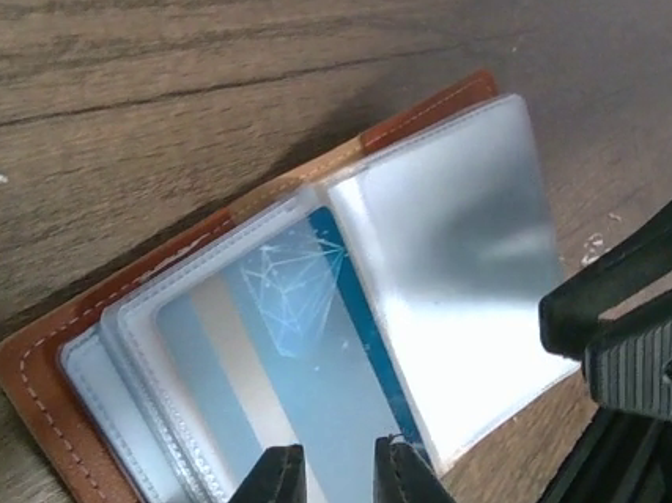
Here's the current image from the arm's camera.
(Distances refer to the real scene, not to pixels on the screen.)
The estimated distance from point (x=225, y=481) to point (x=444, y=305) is 0.083 meters.
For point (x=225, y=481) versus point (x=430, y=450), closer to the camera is point (x=225, y=481).
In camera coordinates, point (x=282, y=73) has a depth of 0.161 meters.
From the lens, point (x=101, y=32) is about 0.125 meters away.
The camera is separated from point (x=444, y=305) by 0.179 meters.
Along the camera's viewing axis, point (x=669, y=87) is 0.422 meters out.
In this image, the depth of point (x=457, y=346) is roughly 0.184 meters.
